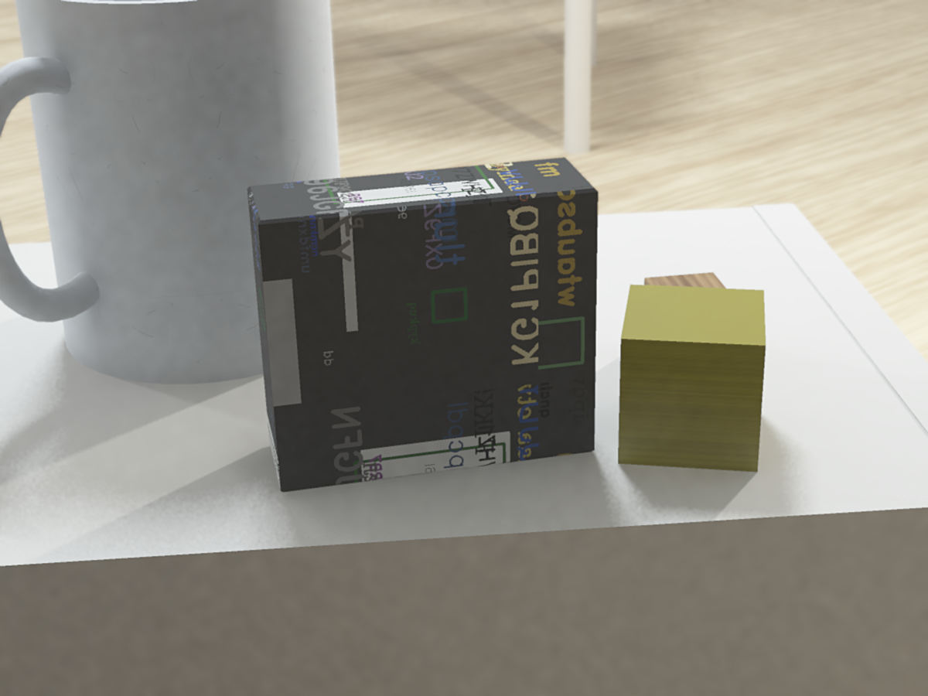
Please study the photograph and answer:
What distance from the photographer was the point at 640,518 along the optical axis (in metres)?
0.378

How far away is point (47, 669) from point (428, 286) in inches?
5.33

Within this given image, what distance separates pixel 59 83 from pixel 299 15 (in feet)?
0.228

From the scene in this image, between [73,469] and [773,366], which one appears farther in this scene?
[773,366]

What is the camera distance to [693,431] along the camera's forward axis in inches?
15.56

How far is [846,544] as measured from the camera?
0.382 meters

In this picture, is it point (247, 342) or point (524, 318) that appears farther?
point (247, 342)

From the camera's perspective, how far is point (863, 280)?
1307mm

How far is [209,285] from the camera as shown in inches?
17.36

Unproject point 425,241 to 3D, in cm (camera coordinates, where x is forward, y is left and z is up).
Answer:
(37.3, 0.9, 2.6)

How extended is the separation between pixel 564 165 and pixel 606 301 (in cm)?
11.5

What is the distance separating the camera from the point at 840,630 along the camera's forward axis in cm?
39.3

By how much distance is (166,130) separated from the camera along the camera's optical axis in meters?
0.420

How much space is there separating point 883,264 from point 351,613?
105.0 cm

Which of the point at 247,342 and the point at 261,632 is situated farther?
the point at 247,342

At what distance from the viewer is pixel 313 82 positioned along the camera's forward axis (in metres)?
0.442

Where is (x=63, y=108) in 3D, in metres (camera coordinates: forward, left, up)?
(0.427, 0.113, 0.068)

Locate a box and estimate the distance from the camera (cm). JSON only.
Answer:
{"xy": [426, 319], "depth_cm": 38.1}
